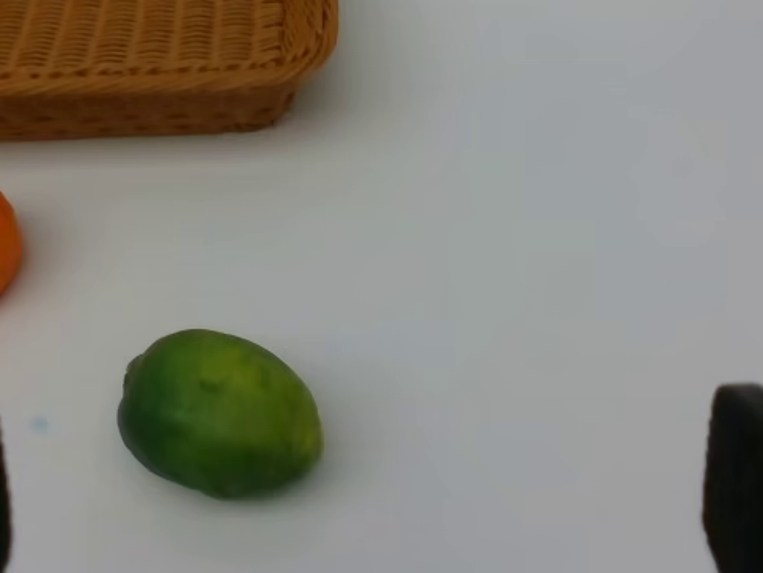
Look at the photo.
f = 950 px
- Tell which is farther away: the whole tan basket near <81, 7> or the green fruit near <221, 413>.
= whole tan basket
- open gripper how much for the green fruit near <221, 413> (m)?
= 0.084
